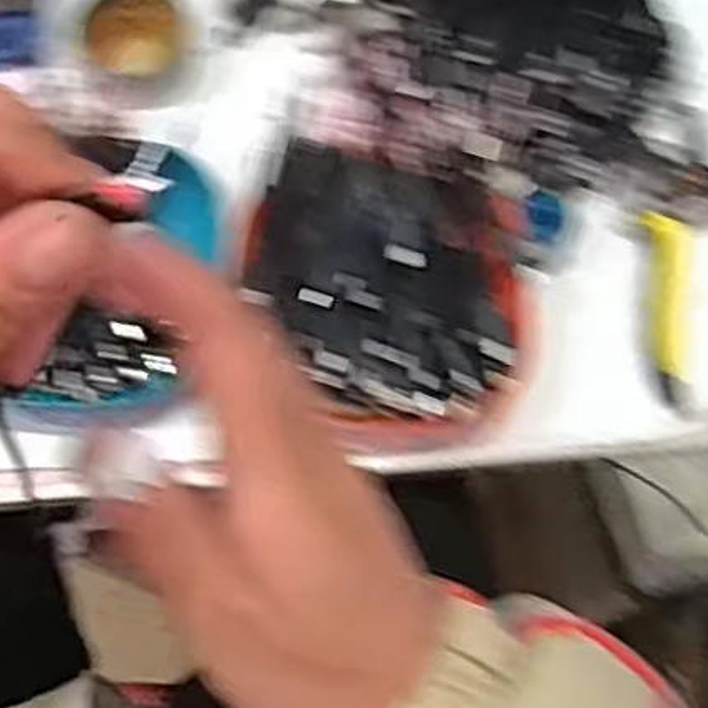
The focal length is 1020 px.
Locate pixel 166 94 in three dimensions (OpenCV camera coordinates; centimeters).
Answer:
(-9.7, -13.4, 52.3)

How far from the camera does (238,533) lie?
24.7 centimetres

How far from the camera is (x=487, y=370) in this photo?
463mm

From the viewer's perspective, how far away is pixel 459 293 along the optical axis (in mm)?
462

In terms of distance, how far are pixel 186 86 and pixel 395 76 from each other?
114mm

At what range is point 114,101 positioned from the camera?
50.3 cm

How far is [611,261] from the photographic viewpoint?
20.05 inches

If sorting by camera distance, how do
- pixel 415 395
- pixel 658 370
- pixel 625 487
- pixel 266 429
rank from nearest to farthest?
pixel 266 429
pixel 415 395
pixel 658 370
pixel 625 487

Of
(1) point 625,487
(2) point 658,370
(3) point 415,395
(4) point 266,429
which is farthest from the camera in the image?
(1) point 625,487

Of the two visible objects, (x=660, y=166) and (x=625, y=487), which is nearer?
(x=660, y=166)

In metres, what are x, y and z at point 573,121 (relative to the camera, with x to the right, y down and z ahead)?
(0.109, -0.117, 0.518)

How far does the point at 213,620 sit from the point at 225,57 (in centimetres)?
37.5

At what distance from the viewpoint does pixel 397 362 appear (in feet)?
1.451

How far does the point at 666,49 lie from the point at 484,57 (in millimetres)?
113

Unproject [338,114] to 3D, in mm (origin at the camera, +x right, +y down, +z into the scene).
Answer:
(-7, -116, 496)

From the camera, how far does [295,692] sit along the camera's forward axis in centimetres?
25.6

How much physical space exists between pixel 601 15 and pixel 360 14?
13.1cm

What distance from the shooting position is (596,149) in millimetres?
526

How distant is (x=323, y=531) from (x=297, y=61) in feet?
1.147

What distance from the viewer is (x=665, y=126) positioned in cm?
54.2

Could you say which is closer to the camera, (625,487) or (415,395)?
(415,395)

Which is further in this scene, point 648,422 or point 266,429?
point 648,422

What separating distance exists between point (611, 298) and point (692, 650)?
0.314 metres
